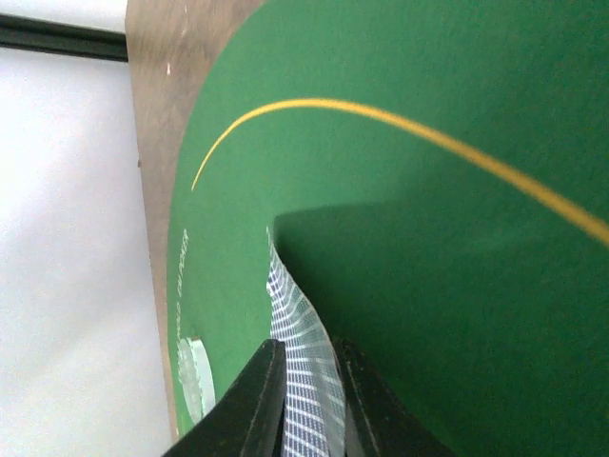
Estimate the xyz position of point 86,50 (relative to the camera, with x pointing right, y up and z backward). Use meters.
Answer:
(-0.290, 0.237, -0.491)

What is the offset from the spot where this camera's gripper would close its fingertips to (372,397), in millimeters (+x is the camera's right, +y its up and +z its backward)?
(11, 5, 30)

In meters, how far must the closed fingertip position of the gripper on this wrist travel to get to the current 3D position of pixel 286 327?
0.02

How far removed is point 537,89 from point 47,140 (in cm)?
56.5

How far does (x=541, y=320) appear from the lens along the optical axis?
0.06m

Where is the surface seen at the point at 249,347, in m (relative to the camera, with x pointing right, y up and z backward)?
(-0.025, -0.057, -0.178)

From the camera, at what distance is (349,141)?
0.10m

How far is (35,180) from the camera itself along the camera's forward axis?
0.47 metres

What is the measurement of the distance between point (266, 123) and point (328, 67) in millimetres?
42

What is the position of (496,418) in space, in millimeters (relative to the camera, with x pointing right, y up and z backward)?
(36, -35, -69)

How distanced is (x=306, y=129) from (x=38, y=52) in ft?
1.77

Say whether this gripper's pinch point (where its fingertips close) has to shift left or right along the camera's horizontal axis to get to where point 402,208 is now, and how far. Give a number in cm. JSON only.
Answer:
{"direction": "right", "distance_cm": 2.1}

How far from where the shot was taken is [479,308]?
7.0cm

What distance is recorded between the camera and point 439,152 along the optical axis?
0.245 ft

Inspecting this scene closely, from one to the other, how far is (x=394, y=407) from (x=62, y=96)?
581 millimetres

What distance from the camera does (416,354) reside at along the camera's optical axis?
8.5 cm

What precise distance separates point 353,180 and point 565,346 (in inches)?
2.32

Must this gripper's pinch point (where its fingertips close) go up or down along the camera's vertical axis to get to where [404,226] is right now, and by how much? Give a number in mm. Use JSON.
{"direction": "up", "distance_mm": 35}

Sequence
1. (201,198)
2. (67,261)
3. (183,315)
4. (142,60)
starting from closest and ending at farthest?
(201,198), (183,315), (142,60), (67,261)

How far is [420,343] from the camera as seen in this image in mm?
84

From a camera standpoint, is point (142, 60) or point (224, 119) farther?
point (142, 60)

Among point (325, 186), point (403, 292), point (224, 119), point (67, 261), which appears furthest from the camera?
point (67, 261)

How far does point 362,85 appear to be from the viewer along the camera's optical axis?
93 millimetres

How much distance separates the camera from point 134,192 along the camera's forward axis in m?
0.52

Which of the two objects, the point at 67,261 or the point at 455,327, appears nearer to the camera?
the point at 455,327

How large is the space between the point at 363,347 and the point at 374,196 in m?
0.04

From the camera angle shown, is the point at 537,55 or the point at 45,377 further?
the point at 45,377
